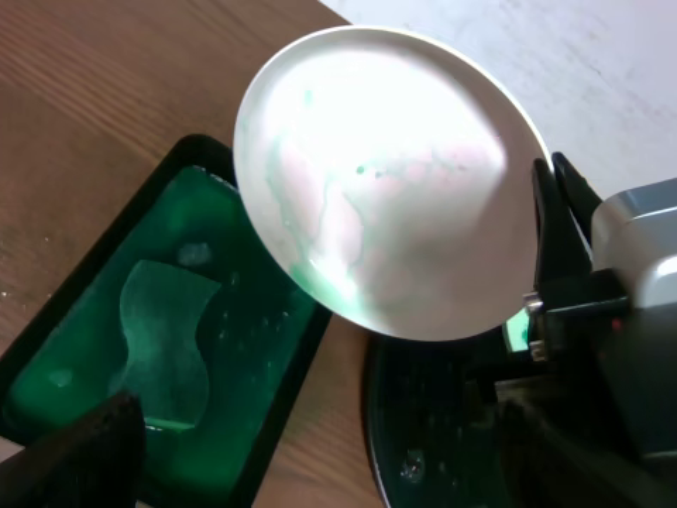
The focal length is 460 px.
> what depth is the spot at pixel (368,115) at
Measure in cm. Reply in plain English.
The estimated depth of the spot at pixel (368,115) from the camera is 23.6 centimetres.
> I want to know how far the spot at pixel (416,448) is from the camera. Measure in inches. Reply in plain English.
The distance between the lens and the spot at pixel (416,448) is 16.3 inches.
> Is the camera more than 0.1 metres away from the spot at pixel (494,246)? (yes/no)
yes
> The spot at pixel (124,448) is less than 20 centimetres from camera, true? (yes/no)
yes
